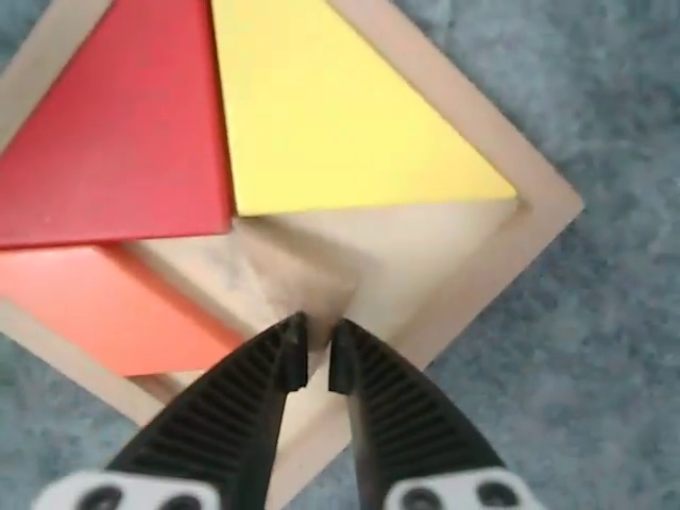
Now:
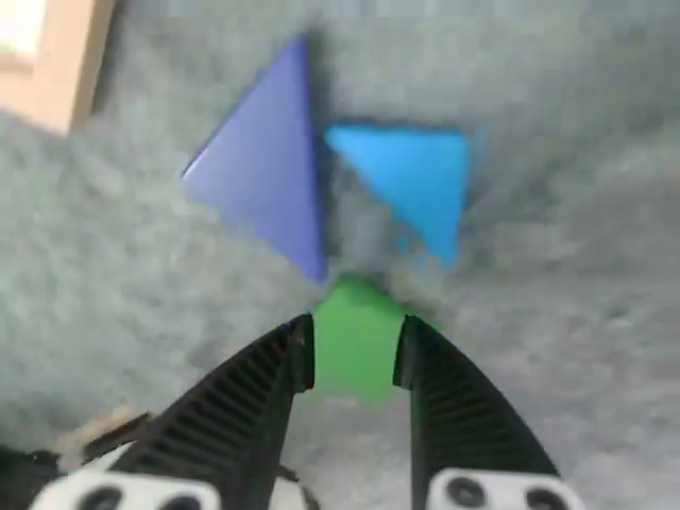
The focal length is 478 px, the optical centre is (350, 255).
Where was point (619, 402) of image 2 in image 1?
out of view
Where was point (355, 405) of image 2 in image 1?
out of view
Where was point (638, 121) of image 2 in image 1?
out of view
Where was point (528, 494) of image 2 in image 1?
on the gripper
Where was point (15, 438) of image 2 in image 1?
out of view
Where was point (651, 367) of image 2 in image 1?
out of view
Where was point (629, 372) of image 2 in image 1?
out of view
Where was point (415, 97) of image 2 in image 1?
out of view
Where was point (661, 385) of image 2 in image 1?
out of view
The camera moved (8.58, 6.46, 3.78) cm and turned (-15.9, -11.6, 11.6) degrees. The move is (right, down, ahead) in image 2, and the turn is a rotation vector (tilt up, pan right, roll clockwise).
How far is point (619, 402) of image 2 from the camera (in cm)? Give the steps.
Same point in image 1: out of view, so can't triangulate
Depth by eye ≈ 15.9 cm
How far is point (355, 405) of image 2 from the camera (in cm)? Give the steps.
Same point in image 1: out of view, so can't triangulate
Depth by eye ≈ 16.9 cm
